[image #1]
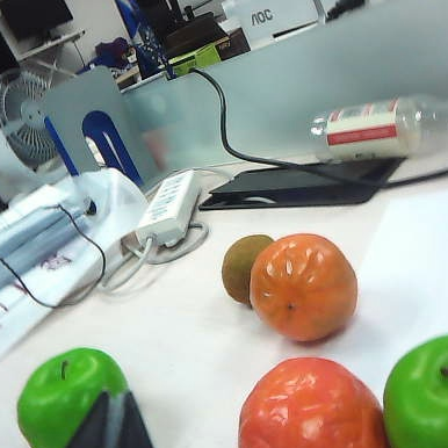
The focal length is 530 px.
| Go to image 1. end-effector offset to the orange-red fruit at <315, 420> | 7.7 cm to the right, 13.8 cm down, 9.5 cm forward |
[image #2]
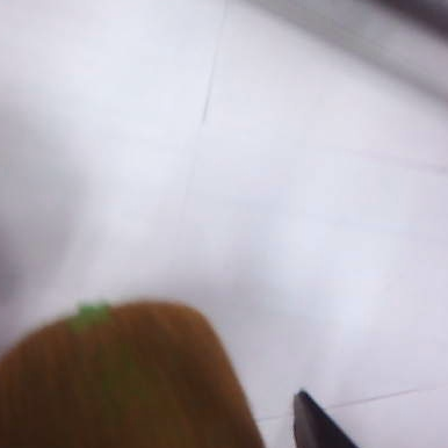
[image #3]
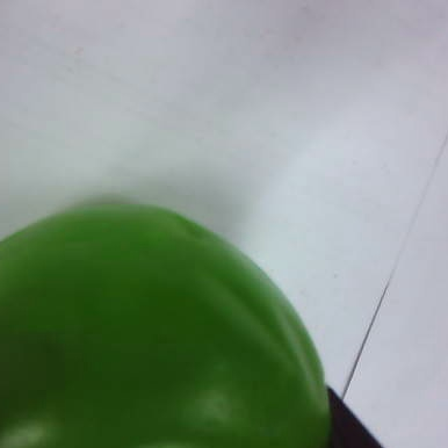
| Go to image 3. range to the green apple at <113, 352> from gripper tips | 2.5 cm |
